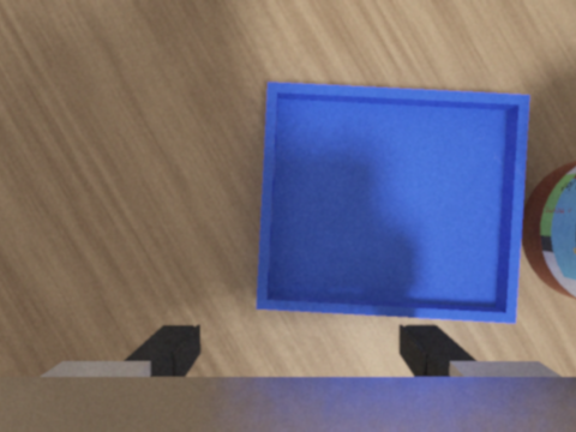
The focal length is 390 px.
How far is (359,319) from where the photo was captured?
0.181 meters

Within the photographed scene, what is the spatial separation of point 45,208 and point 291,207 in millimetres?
115

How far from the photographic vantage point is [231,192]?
18.2cm

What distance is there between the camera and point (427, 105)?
173mm

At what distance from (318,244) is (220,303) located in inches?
2.10

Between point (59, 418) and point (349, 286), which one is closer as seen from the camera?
point (59, 418)

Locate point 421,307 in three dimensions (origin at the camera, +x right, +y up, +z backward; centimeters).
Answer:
(5.8, -4.0, -16.9)

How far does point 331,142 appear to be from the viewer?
17.7 cm

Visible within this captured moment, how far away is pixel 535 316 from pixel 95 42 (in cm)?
23.9

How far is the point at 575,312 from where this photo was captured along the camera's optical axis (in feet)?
0.583

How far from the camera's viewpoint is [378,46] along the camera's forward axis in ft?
0.587

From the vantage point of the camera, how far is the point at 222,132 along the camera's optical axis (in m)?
0.182

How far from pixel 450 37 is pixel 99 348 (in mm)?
217

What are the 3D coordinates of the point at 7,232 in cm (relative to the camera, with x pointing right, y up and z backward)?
(-13.0, -0.8, -18.6)

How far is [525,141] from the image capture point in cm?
16.5

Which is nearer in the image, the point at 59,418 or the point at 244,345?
the point at 59,418
